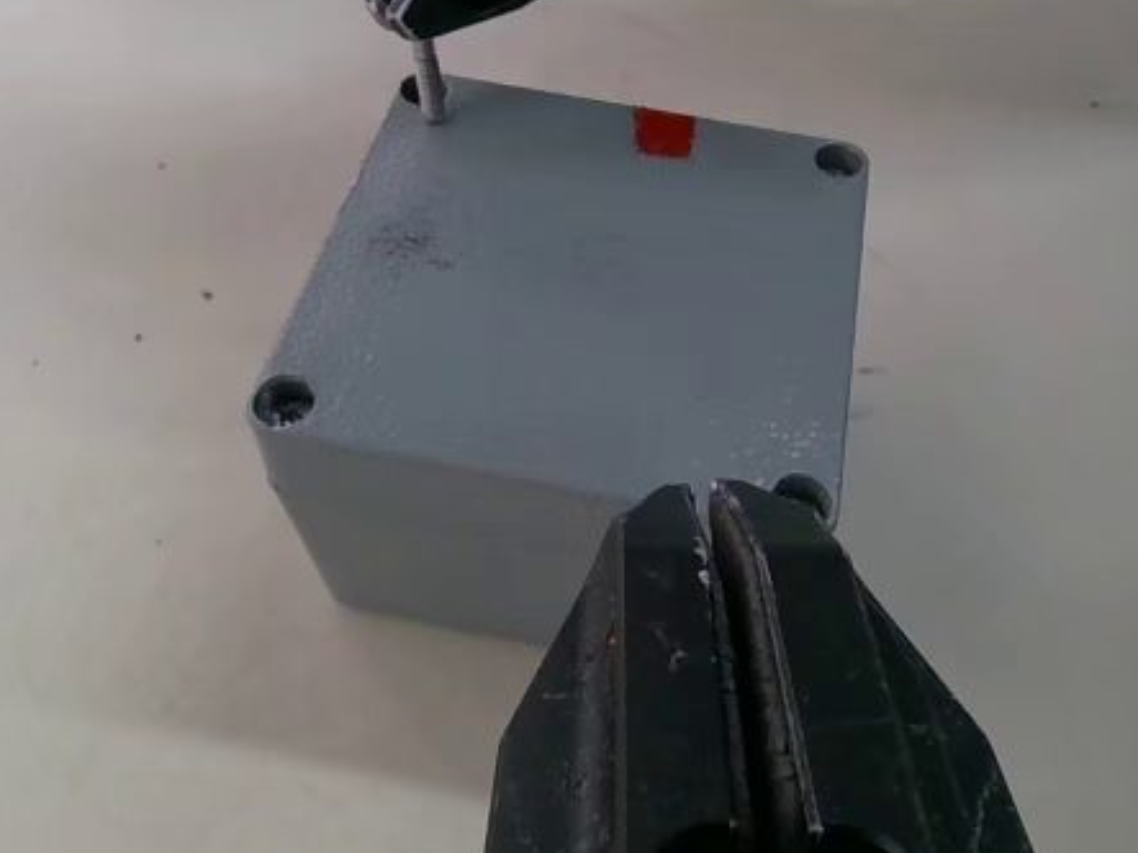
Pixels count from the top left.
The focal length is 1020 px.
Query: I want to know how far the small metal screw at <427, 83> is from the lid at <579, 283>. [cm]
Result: 4.3 cm.
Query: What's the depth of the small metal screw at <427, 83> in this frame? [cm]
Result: 15.5 cm.
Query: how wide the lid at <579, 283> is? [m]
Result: 0.074 m.
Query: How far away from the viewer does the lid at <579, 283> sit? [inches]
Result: 5.5 in.
